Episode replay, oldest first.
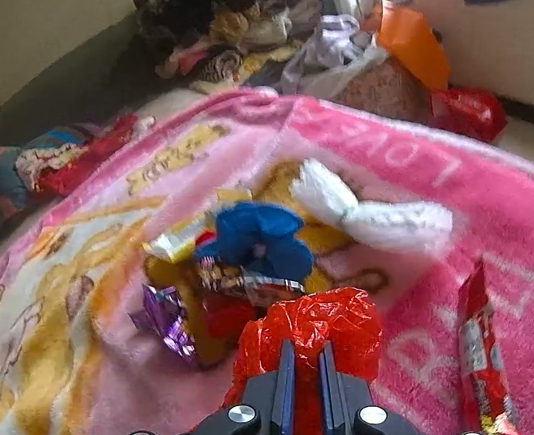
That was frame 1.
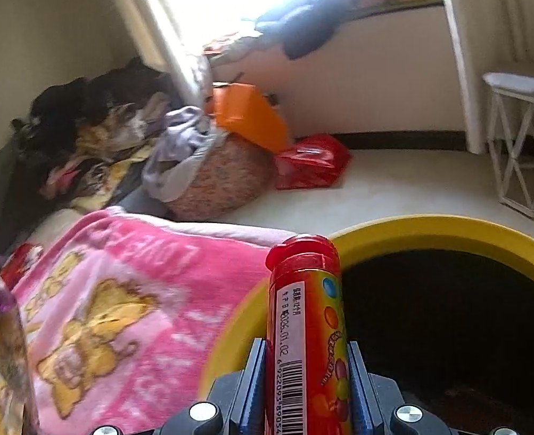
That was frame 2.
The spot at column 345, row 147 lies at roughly 161.4 cm from the camera.
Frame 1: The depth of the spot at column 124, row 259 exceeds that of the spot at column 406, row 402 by 17.1 cm.
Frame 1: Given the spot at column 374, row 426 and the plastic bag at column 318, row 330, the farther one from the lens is the plastic bag at column 318, row 330.
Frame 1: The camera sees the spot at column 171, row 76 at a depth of 166.4 cm.
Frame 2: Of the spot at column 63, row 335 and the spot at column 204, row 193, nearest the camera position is the spot at column 63, row 335.
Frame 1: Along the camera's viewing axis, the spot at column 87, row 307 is 27.7 cm out.
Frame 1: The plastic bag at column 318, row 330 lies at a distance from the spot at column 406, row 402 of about 7.0 cm.
